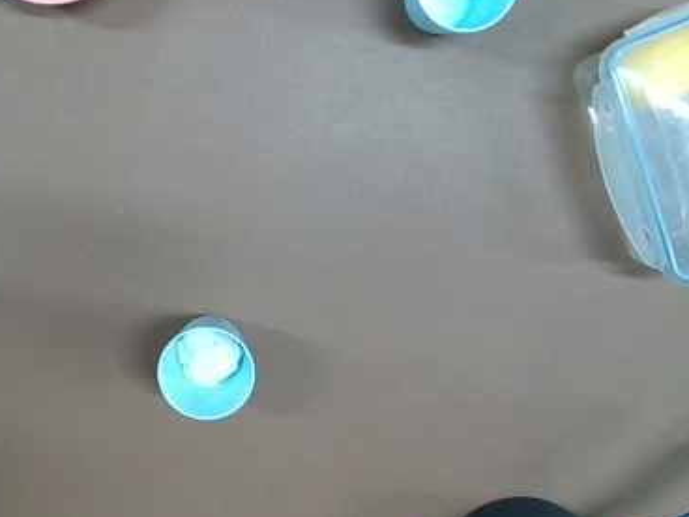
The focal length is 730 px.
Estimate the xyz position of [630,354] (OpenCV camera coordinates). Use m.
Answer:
(0.256, 0.088, 0.692)

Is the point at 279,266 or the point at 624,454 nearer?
the point at 279,266

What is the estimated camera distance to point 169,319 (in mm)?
630

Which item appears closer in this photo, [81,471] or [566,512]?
[81,471]

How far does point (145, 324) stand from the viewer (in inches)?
24.73

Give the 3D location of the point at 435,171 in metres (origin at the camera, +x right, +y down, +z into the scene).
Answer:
(0.076, -0.074, 0.638)

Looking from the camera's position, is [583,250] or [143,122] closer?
[143,122]

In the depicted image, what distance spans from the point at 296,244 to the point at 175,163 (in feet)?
0.41

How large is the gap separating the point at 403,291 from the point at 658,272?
22.7cm

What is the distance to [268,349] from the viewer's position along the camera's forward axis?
64.7cm

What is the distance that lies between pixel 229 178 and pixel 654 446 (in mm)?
467

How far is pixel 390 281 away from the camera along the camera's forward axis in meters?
0.65

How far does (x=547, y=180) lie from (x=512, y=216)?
0.04 metres

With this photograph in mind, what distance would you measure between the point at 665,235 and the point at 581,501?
27.3 cm

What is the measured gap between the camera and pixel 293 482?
2.208ft

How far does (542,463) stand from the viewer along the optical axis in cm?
70.1

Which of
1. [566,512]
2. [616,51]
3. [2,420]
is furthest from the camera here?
[566,512]

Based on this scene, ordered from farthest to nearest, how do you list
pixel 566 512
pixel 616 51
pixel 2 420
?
pixel 566 512, pixel 2 420, pixel 616 51

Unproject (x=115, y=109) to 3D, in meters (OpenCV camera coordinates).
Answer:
(-0.193, -0.125, 0.592)

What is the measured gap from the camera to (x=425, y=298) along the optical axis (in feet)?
2.16

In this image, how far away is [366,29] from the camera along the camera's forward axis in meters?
0.61

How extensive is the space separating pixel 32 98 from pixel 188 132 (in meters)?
0.13

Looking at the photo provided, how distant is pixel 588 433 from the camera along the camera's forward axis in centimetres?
70.2
